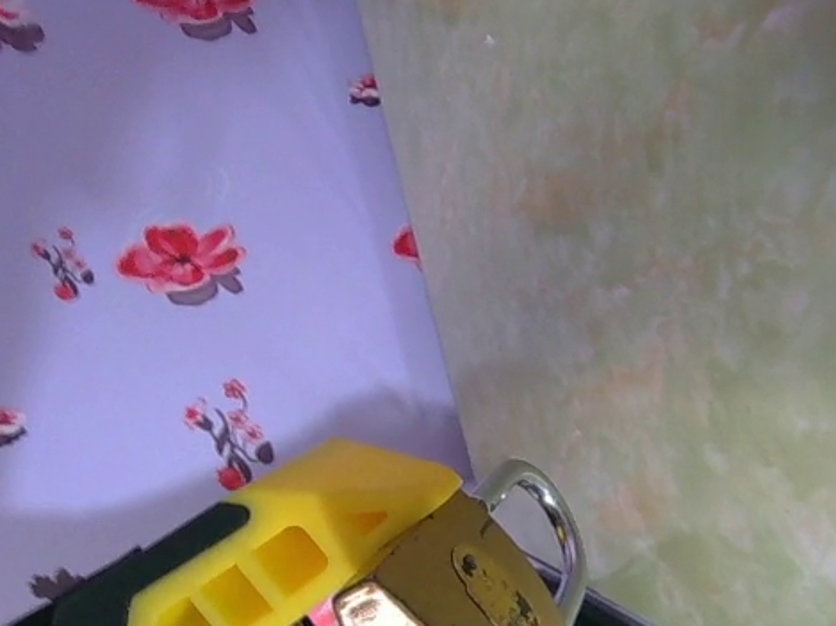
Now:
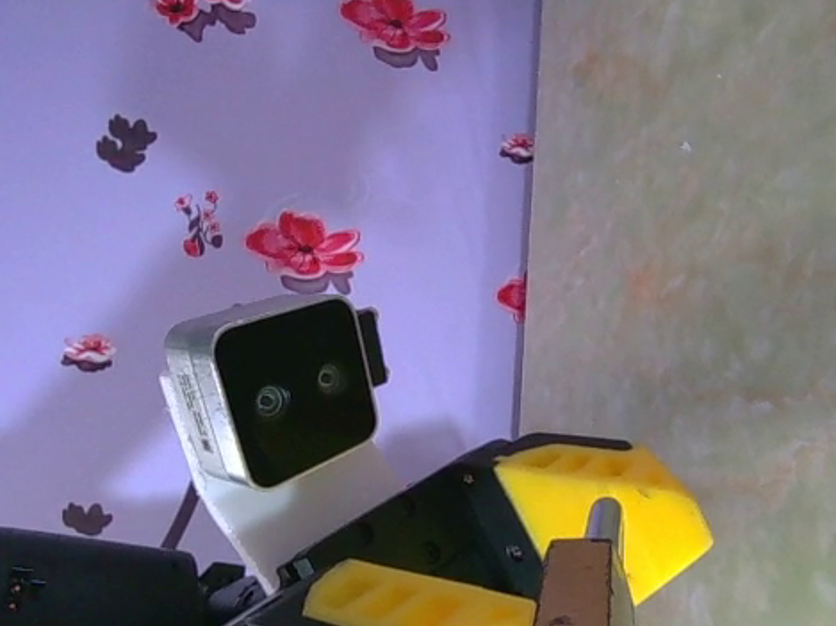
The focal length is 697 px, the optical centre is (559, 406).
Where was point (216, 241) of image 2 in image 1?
[87, 278]
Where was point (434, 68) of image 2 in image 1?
[252, 30]
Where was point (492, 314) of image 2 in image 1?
[394, 269]
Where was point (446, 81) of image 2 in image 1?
[273, 41]
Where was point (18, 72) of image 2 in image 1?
out of view
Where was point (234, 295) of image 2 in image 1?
[125, 327]
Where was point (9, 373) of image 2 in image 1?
out of view
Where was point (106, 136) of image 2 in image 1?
out of view
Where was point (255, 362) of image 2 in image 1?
moved
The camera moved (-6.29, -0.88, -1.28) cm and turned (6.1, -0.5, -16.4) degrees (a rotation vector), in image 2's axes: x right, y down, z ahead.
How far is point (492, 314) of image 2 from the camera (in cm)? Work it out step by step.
Match in image 1: (394, 269)
Lens distortion: small
Corrected for the turn = (394, 269) rotated by (-6.1, 0.5, 16.4) degrees = (437, 305)
Parallax in x = 437 − 492 = -55 px
Pixels from centre = 437 − 559 = -122 px
Depth = (focal length × move right − pixels from centre × move ahead) ÷ parallax = (697 × (-6.29) − (-122) × (-1.28)) ÷ (-55) = (-4384.13 − 156.16) ÷ (-55) = -4540.29 ÷ (-55) = 82.6 cm
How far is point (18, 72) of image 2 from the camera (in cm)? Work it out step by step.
Match in image 1: out of view, so can't triangulate
Depth ≈ 65.1 cm
